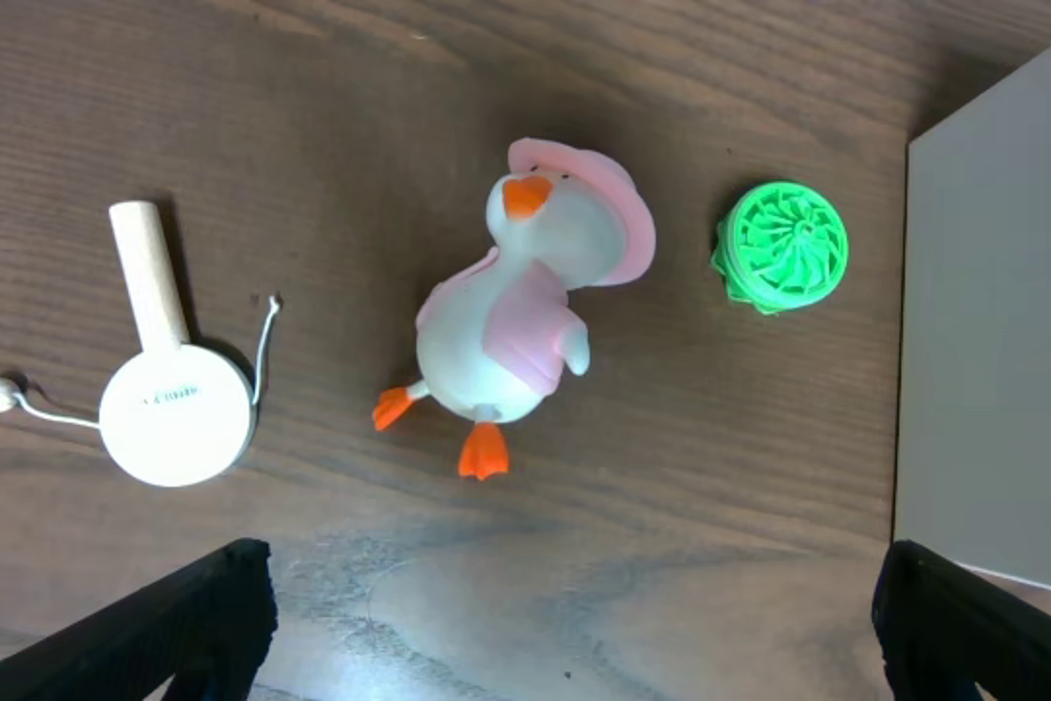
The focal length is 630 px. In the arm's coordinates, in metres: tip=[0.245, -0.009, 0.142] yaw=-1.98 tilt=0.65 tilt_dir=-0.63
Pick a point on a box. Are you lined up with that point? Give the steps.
Box: at (1038, 479)
Where the gripper would land if it went straight down: (498, 505)
Gap right in the picture ≈ 0.166 m
Gap up in the picture ≈ 0.013 m
Picture right, in the arm's axes = (cos(yaw), sin(yaw)) = (cos(-1.98), sin(-1.98)) = (-0.398, -0.917)
Picture up, in the arm's axes = (-sin(yaw), cos(yaw)) = (0.917, -0.398)
Move = gap right * picture right + gap up * picture up = 0.166 * (-0.398, -0.917) + 0.013 * (0.917, -0.398) = (-0.054, -0.157) m
Goal = tip + move = (0.245, -0.009) + (-0.054, -0.157) = (0.191, -0.166) m
Length of the move = sqrt((-0.054)^2 + (-0.157)^2) = 0.166 m
Lined up (within 0.02 m)? 0.166 >= 0.02, so no
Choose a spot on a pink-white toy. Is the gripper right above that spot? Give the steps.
Pink-white toy: at (503, 333)
Where the gripper would land if it went straight down: (498, 505)
Gap right in the picture ≈ -0.003 m
Gap up in the picture ≈ 0.057 m
Picture right, in the arm's axes = (cos(yaw), sin(yaw)) = (cos(-1.98), sin(-1.98)) = (-0.398, -0.917)
Picture up, in the arm's axes = (-sin(yaw), cos(yaw)) = (0.917, -0.398)
Move = gap right * picture right + gap up * picture up = -0.003 * (-0.398, -0.917) + 0.057 * (0.917, -0.398) = (0.053, -0.020) m
Goal = tip + move = (0.245, -0.009) + (0.053, -0.020) = (0.298, -0.029) m
Length of the move = sqrt(0.053^2 + (-0.020)^2) = 0.057 m
Lined up (within 0.02 m)? 0.057 >= 0.02, so no
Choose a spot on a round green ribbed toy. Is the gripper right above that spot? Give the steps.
Round green ribbed toy: at (779, 259)
Where the gripper would land if it went straight down: (498, 505)
Gap right in the picture ≈ 0.107 m
Gap up in the picture ≈ 0.098 m
Picture right, in the arm's axes = (cos(yaw), sin(yaw)) = (cos(-1.98), sin(-1.98)) = (-0.398, -0.917)
Picture up, in the arm's axes = (-sin(yaw), cos(yaw)) = (0.917, -0.398)
Move = gap right * picture right + gap up * picture up = 0.107 * (-0.398, -0.917) + 0.098 * (0.917, -0.398) = (0.047, -0.137) m
Goal = tip + move = (0.245, -0.009) + (0.047, -0.137) = (0.292, -0.146) m
Length of the move = sqrt(0.047^2 + (-0.137)^2) = 0.145 m
Lined up (within 0.02 m)? 0.145 >= 0.02, so no
